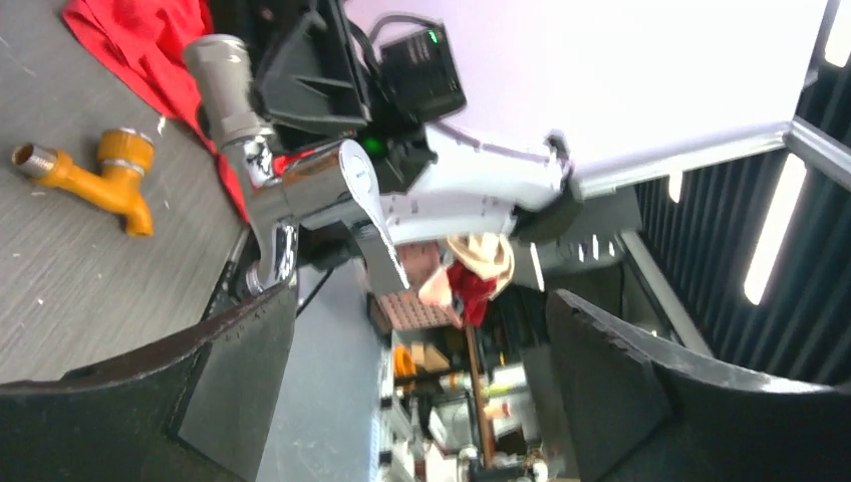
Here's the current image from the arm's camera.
Question: The orange faucet at x=107, y=190 stays put; to reach it, must the silver faucet at x=323, y=195 move farther from the camera or closer to it?
Answer: farther

Question: Which side is the silver faucet at x=323, y=195 on compared to the orange faucet at x=107, y=190 in the image, right or left?
Answer: right

